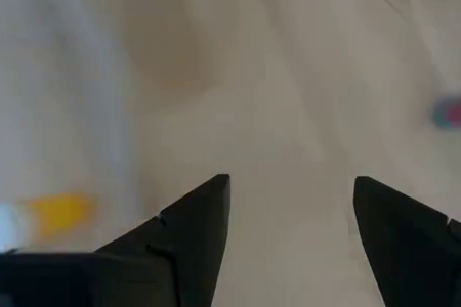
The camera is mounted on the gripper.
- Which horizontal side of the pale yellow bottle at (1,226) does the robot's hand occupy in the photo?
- right
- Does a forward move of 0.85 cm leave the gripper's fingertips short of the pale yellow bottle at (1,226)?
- yes
